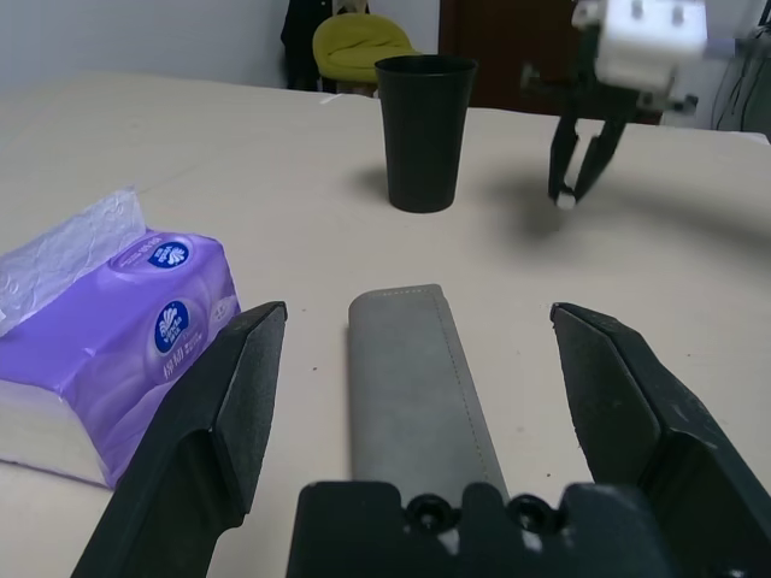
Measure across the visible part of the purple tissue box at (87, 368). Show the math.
Actual span ≈ 13.1 cm
Endpoints: (20, 463), (184, 235)
Span in the image = √((184 − 20)² + (463 − 235)²) = 281 px
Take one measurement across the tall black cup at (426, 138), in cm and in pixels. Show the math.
Actual span ≈ 13.8 cm
Endpoints: (426, 55), (426, 212)
Span in the image = 212 − 55 = 157 px
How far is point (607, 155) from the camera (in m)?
0.33
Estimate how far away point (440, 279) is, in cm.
33.7
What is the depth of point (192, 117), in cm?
70.3
